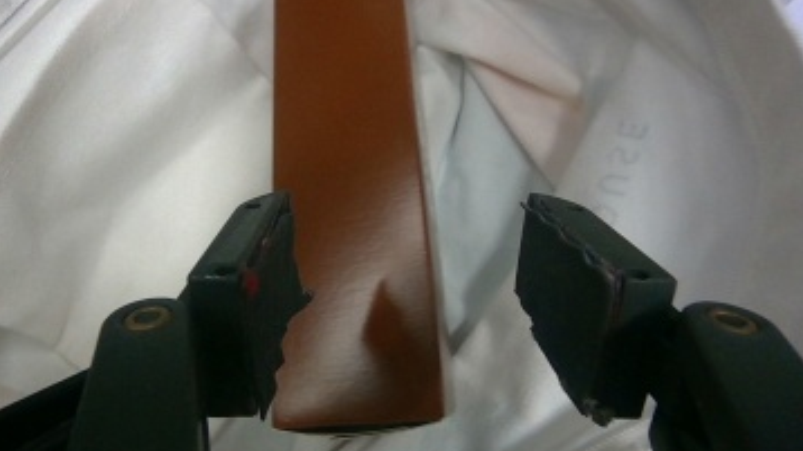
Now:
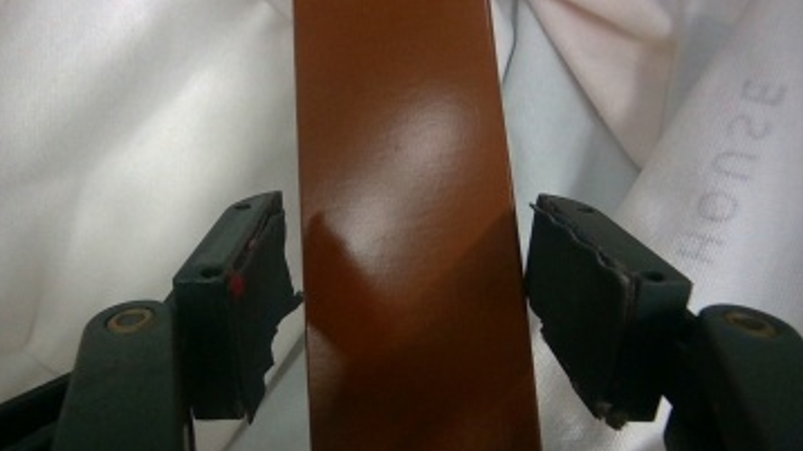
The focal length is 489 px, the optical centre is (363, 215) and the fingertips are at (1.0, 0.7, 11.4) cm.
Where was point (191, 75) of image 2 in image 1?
[203, 130]
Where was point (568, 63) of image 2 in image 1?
[504, 119]
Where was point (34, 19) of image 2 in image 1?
[89, 87]
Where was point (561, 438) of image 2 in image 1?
[491, 415]
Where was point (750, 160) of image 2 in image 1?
[624, 180]
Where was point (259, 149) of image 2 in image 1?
[253, 189]
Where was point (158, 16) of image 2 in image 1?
[179, 86]
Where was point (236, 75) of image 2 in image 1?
[237, 131]
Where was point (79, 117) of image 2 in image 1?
[115, 160]
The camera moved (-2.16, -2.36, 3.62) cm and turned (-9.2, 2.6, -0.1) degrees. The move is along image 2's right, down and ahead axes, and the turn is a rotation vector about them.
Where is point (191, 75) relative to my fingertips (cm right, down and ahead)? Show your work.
In image 1: (203, 130)
Lens distortion: small
Without the rotation = (203, 130) rotated by (9.2, -2.6, 0.1) degrees = (171, 44)
Disparity in y = 44 - 75 = -31 px
Pixels from centre = 44 - 215 = -171 px
Depth = (focal length · move down - pixels from centre · move ahead) / disparity = (489 · (-2.36) - (-171) · 3.62) / (-31) = (-1154.04 - (-619.02)) / (-31) = -535.02 / (-31) = 17.3 cm
Right of the camera = (x - centre x) · depth / focal length = (191 - 363) · 17.3 / 489 = -6.1 cm
Down from the camera = (y - centre y) · depth / focal length = (75 - 215) · 17.3 / 489 = -5.0 cm
Offset = (right, down, depth) - fingertips = (-6.1, -5.0, 17.3) - (1.0, 0.7, 11.4) = (-7.1, -5.7, 5.9) cm
Is that point where the fingertips would close? no
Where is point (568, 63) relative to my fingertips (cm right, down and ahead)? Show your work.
In image 1: (504, 119)
Lens distortion: small
Without the rotation = (504, 119) rotated by (9.2, -2.6, 0.1) degrees = (486, 36)
Disparity in x = 486 - 568 = -82 px
Pixels from centre = 486 - 363 = 123 px
Depth = (focal length · move right - pixels from centre · move ahead) / disparity = (489 · (-2.16) - 123 · 3.62) / (-82) = (-1056.24 - 445.26) / (-82) = -1501.5 / (-82) = 18.3 cm
Right of the camera = (x - centre x) · depth / focal length = (568 - 363) · 18.3 / 489 = 7.7 cm
Down from the camera = (y - centre y) · depth / focal length = (63 - 215) · 18.3 / 489 = -5.7 cm
Offset = (right, down, depth) - fingertips = (7.7, -5.7, 18.3) - (1.0, 0.7, 11.4) = (6.7, -6.4, 6.9) cm
Is that point where the fingertips would close? no
